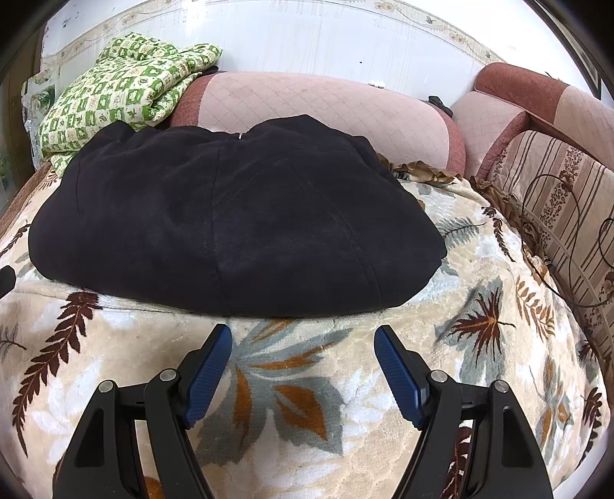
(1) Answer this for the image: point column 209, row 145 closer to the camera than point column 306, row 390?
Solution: No
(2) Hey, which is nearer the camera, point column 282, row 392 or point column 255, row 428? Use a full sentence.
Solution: Checking point column 282, row 392 against point column 255, row 428, the one with less depth is point column 255, row 428.
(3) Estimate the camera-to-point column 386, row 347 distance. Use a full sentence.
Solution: Point column 386, row 347 sits 9.7 cm from the camera.
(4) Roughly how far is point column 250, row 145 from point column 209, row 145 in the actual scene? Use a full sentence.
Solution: The estimated distance from point column 209, row 145 to point column 250, row 145 is 4.3 cm.
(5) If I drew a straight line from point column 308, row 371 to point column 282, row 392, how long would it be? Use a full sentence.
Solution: The straight-line distance between point column 308, row 371 and point column 282, row 392 is 2.8 cm.
